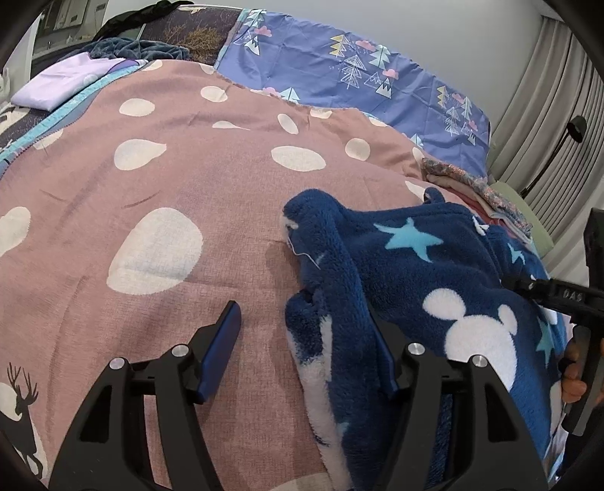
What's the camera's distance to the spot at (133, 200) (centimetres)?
16 centimetres from the camera.

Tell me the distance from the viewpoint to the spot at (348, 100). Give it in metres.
Its depth is about 0.82 metres.

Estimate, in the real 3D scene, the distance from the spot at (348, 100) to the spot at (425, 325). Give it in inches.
~38 inches

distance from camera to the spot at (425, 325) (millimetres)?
Looks like 106 millimetres.

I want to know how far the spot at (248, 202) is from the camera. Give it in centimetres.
The spot at (248, 202) sits about 18 centimetres away.

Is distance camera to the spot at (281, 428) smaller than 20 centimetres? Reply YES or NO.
YES

